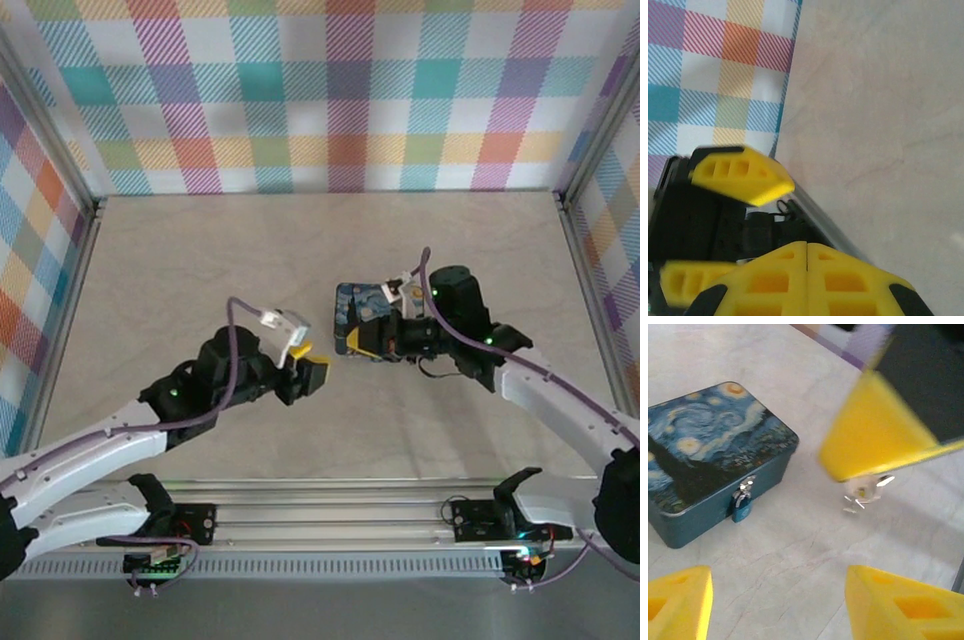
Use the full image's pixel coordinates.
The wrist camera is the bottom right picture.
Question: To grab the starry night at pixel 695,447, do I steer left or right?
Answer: Left

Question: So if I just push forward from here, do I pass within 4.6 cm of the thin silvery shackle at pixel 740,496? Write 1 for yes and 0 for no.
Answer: 0

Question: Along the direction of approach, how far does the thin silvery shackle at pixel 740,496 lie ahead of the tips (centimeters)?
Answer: About 19.0 cm

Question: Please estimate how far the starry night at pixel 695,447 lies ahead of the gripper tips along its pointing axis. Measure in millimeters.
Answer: About 197 mm

